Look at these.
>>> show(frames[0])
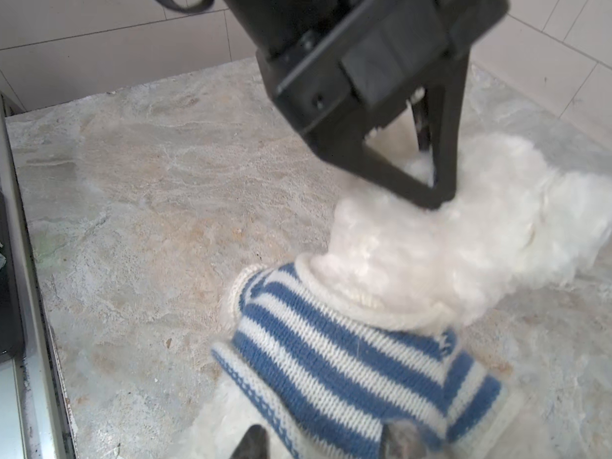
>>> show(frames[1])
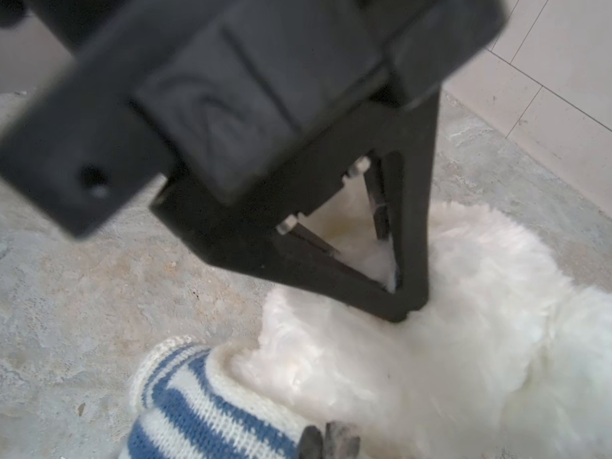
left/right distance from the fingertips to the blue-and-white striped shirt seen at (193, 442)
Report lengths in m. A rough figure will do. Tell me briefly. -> My estimate is 0.04 metres to the left.
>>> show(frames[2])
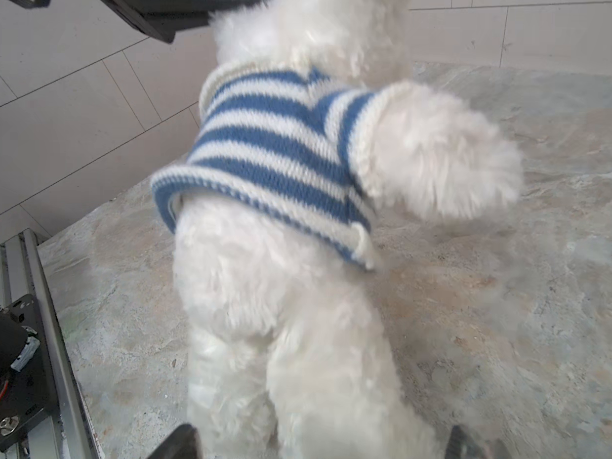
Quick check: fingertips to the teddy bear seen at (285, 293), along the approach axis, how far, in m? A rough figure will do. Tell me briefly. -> About 0.05 metres along the axis.
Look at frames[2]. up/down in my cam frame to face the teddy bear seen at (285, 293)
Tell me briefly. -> Move the hand up.
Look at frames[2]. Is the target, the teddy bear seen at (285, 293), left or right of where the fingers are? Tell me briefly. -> Going by the photo, left.
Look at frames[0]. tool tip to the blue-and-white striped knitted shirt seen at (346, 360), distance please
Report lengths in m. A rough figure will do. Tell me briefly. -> About 0.05 metres straight-line.
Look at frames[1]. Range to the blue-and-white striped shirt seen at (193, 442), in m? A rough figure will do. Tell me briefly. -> Its depth is about 0.11 metres.
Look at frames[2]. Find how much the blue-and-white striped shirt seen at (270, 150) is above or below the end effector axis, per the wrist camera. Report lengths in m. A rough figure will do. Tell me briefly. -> Estimate: 0.06 metres up.
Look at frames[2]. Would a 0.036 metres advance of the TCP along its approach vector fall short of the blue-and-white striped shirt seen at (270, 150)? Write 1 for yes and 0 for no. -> 1
